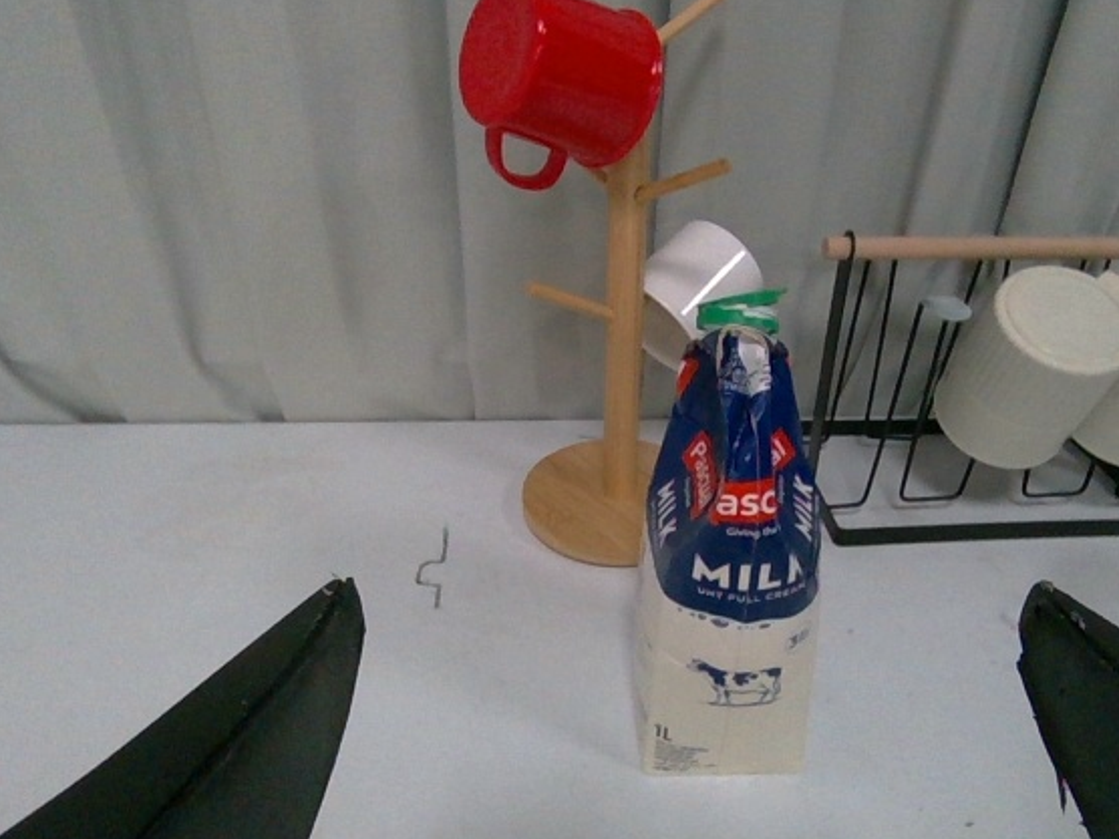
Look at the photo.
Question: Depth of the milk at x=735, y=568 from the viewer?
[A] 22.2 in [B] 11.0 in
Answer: B

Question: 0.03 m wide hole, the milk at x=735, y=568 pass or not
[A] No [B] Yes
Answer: A

